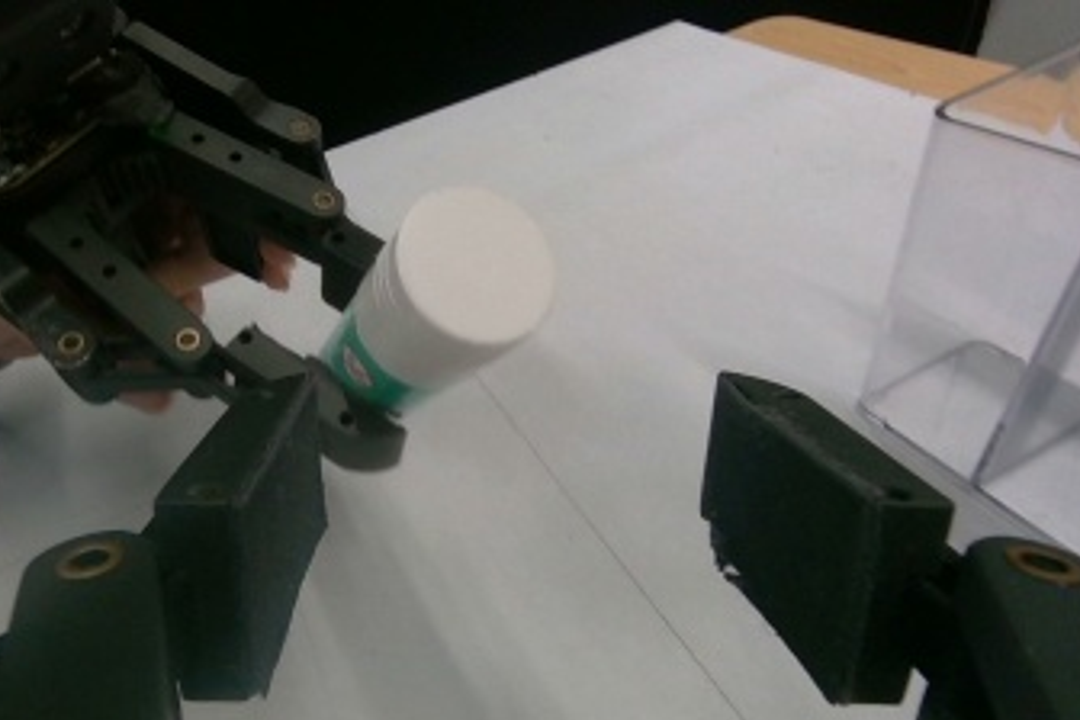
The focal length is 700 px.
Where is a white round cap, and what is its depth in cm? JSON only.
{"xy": [470, 274], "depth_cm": 10.4}
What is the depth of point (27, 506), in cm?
27.1
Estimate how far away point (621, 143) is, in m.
0.396
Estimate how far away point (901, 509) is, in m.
0.066
